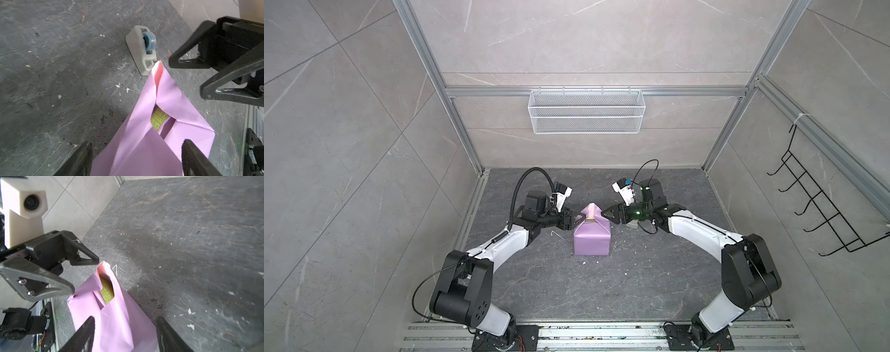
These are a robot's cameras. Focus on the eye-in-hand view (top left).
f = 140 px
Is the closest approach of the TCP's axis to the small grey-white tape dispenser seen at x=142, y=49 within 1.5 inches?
yep
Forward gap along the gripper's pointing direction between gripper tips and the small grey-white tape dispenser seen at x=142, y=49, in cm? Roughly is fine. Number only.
26
